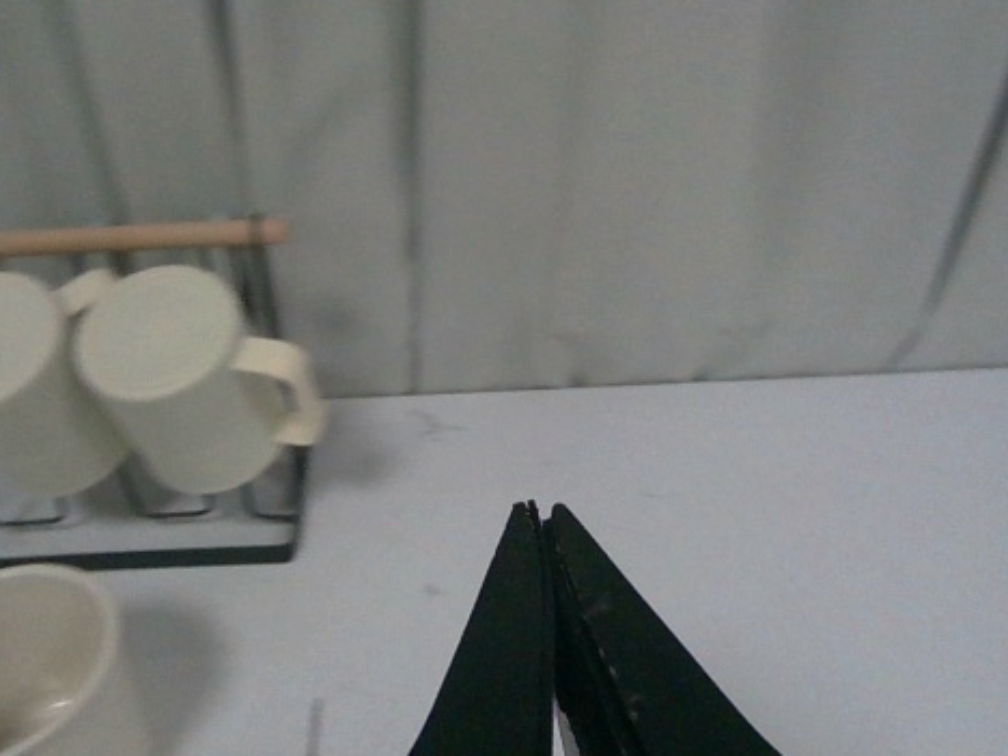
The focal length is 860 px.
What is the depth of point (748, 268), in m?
0.541
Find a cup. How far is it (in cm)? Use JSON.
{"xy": [207, 399], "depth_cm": 38.4}
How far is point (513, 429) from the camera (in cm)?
56.9
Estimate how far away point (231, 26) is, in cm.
43.9
